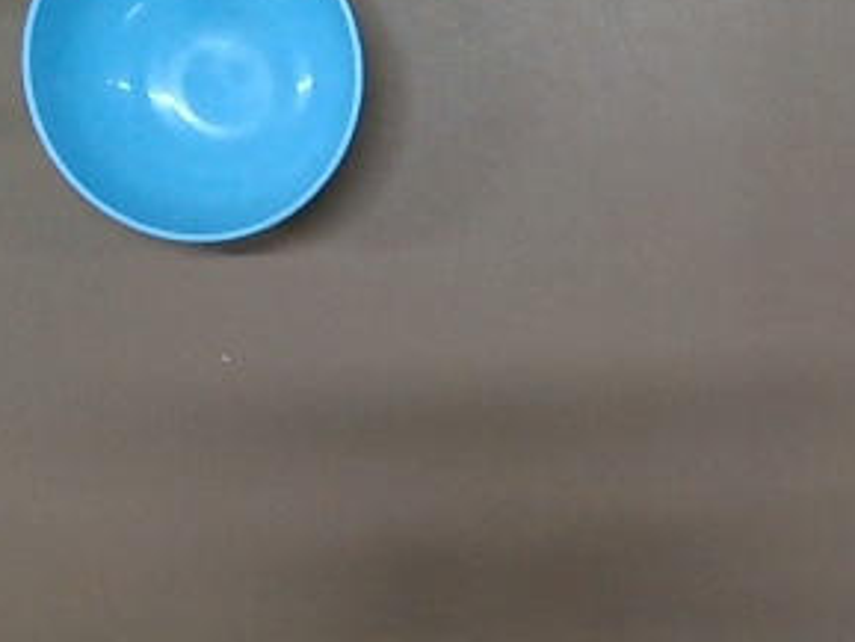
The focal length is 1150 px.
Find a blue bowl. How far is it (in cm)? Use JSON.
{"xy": [190, 36], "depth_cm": 48.4}
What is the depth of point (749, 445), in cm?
52.9
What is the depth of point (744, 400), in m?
0.525
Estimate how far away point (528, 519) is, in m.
0.535
